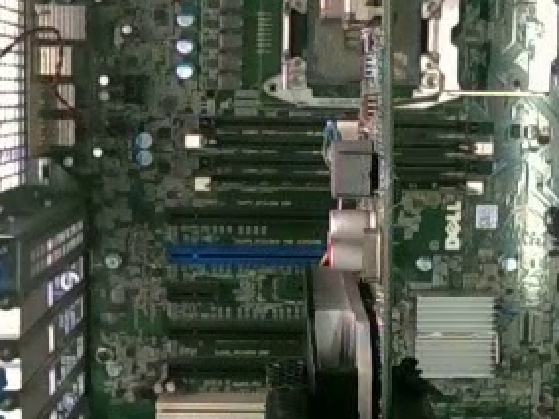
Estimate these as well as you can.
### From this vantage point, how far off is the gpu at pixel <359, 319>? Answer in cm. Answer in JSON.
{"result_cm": 13.9}

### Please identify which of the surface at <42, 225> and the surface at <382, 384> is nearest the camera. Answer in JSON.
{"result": "surface at <382, 384>"}

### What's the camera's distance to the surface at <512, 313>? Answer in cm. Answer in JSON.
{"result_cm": 41.8}

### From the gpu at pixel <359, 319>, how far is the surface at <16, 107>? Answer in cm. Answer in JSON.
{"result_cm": 26.1}

